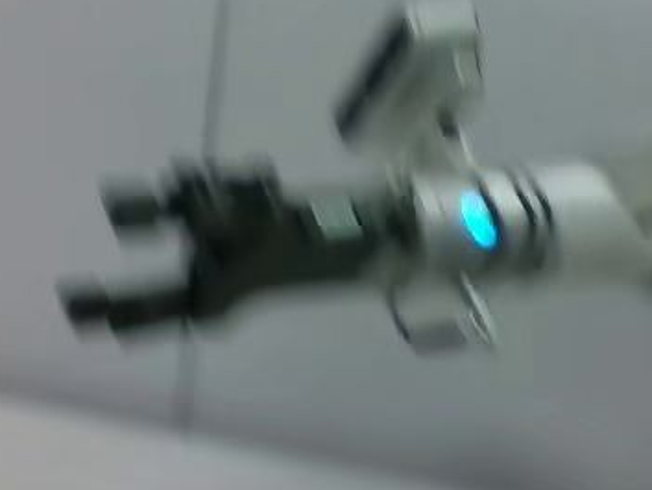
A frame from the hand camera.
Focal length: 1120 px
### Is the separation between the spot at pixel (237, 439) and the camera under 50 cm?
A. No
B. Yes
A

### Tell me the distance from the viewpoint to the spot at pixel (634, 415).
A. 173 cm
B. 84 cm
B

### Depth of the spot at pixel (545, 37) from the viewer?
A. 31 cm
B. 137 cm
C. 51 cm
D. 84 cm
D

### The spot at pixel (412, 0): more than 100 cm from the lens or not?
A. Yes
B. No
B

